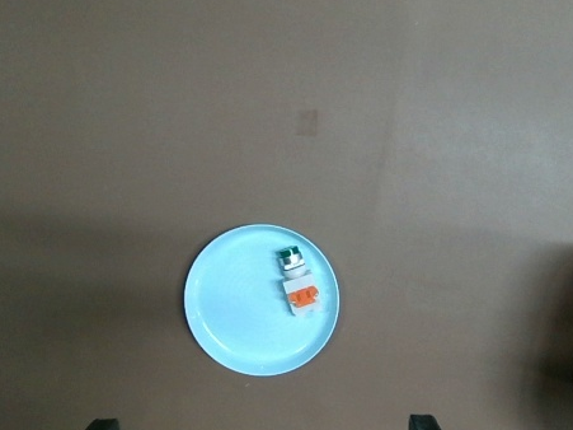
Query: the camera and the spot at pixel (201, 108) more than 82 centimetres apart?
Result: No.
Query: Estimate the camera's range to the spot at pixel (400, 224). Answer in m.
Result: 0.585
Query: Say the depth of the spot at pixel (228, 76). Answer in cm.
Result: 57.8
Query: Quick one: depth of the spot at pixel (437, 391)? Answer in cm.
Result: 59.8
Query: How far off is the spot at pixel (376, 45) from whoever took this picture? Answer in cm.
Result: 57.1
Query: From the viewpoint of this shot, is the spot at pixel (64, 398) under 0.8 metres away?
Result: Yes.
